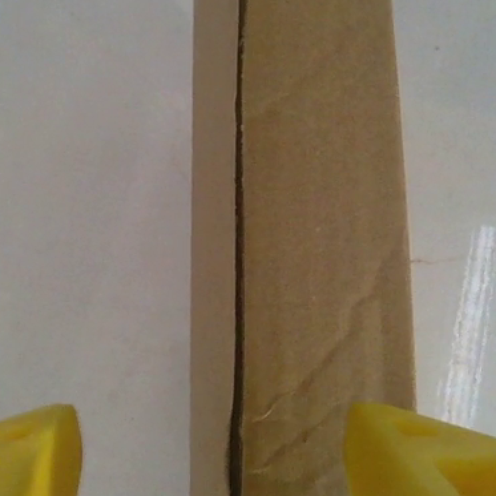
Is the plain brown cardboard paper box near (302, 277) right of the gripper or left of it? right
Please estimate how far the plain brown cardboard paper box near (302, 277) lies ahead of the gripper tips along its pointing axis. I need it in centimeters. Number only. 4.5
